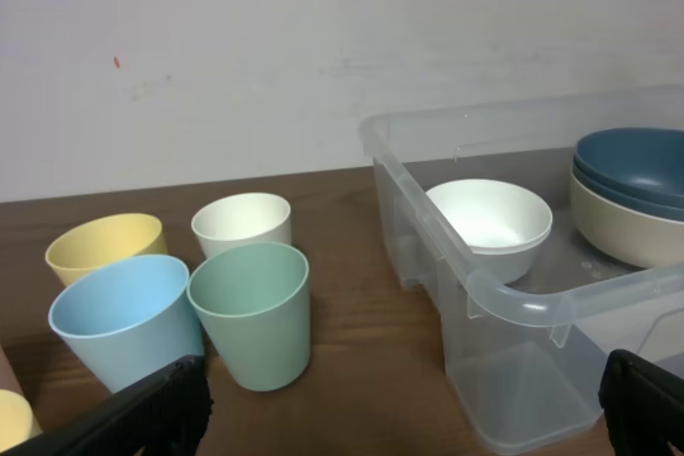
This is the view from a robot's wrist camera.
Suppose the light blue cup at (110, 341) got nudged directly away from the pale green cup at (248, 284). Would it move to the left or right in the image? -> left
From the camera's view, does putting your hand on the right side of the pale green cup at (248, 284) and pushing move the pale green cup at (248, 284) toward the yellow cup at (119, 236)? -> yes
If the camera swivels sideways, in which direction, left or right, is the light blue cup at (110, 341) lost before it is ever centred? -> right
